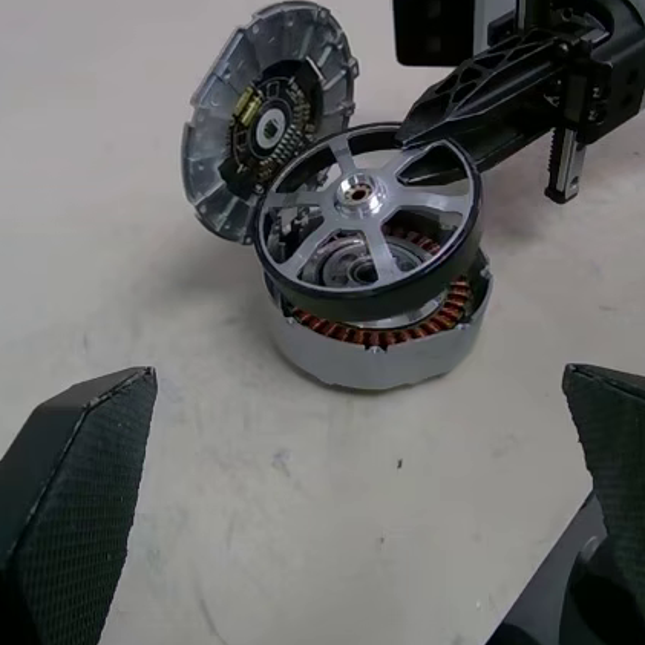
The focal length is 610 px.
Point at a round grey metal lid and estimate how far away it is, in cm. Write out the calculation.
Pixel: (278, 92)
Endpoints: (189, 200), (337, 23)
Apparent size = sqrt((337 - 189)^2 + (200 - 23)^2) = 231 px
Physical size: about 8.0 cm
Distance = focal length * physical size / apparent size = 610 * 8.0 / 231 = 21.1 cm
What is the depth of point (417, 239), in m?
0.217
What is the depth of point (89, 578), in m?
0.074
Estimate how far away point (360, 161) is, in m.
0.231
